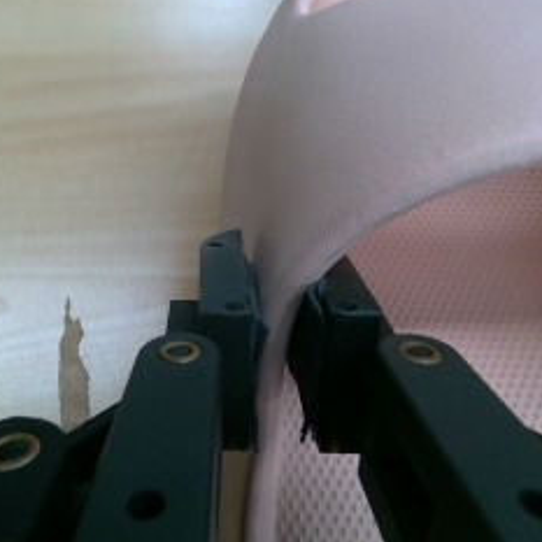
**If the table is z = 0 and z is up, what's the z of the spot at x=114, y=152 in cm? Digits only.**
0.0

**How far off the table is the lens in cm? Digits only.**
17.3

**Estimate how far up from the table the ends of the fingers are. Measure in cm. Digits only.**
7.1

